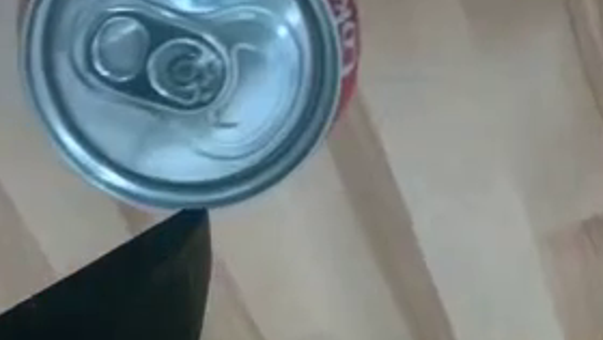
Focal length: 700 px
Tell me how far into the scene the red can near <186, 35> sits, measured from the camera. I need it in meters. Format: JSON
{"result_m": 0.119}
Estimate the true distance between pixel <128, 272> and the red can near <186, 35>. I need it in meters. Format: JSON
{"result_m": 0.050}
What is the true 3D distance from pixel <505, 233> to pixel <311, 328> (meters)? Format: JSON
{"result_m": 0.089}
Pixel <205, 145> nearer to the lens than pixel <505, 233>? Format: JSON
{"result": true}
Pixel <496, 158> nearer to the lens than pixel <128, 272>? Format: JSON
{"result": false}
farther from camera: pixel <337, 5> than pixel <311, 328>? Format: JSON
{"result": false}
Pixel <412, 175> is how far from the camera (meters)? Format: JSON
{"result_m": 0.270}
